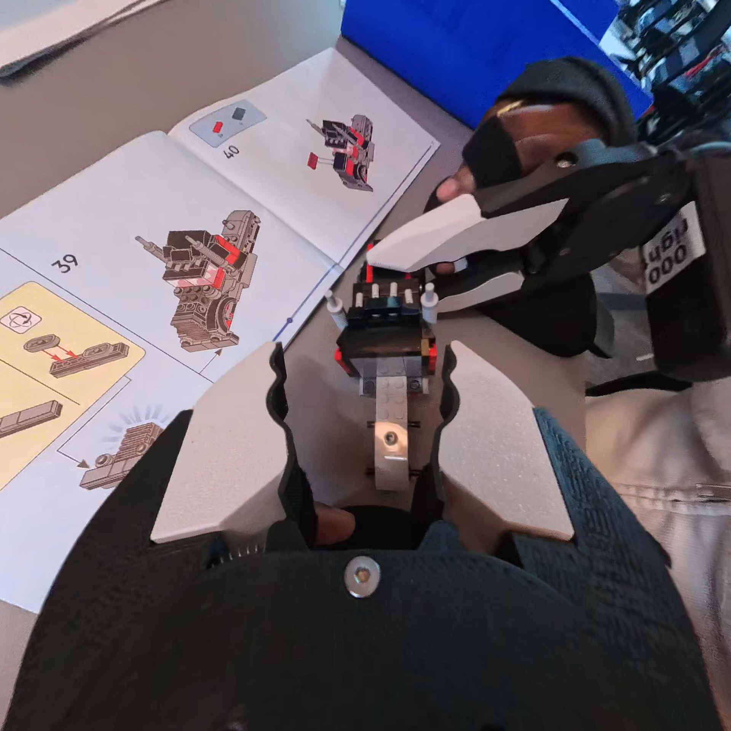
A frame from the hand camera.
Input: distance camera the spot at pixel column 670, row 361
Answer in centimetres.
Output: 14.5 centimetres
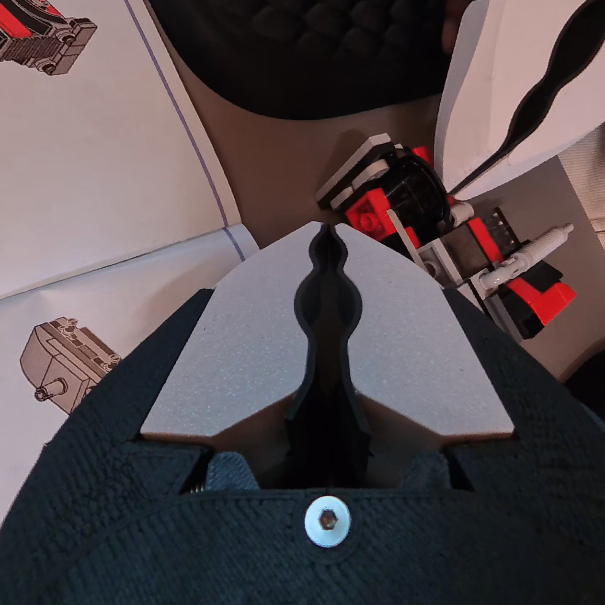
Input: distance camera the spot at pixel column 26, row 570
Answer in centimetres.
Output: 5.6 centimetres
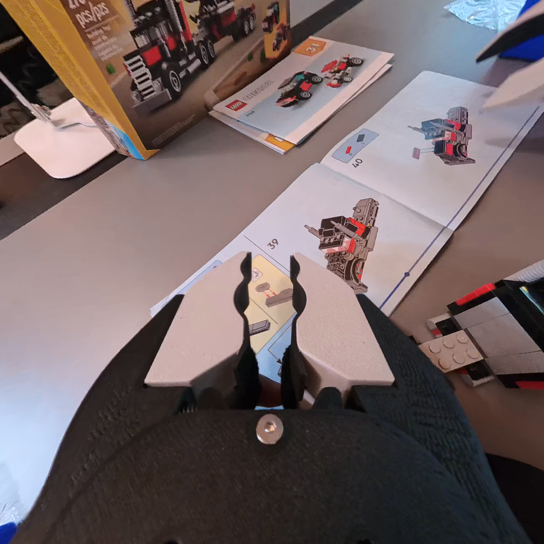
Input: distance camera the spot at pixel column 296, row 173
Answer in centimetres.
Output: 21.8 centimetres
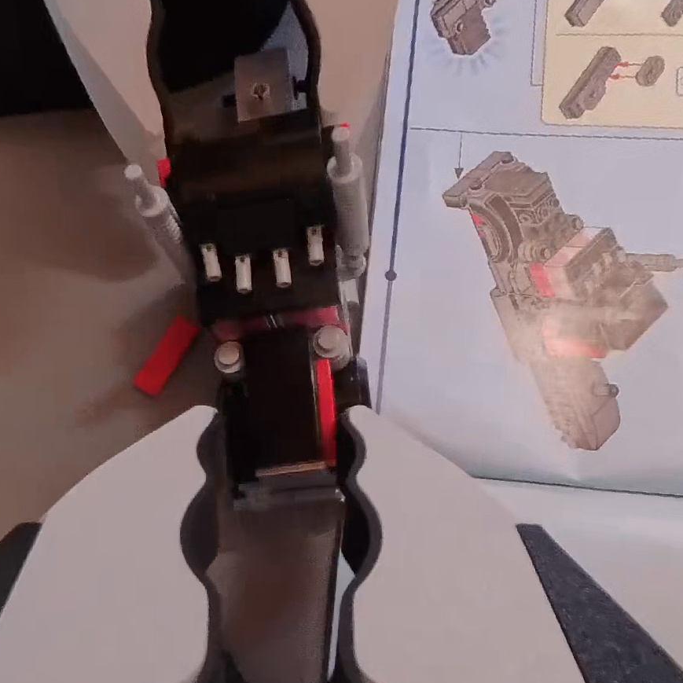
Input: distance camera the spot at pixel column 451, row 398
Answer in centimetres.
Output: 17.7 centimetres
